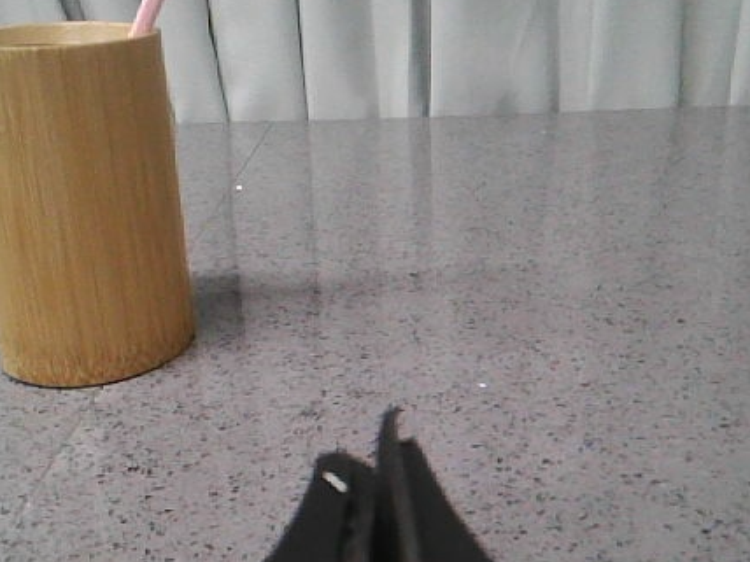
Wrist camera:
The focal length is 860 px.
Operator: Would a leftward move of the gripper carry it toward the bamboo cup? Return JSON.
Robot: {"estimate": true}
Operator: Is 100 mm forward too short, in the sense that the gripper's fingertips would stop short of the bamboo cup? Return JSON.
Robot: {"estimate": true}
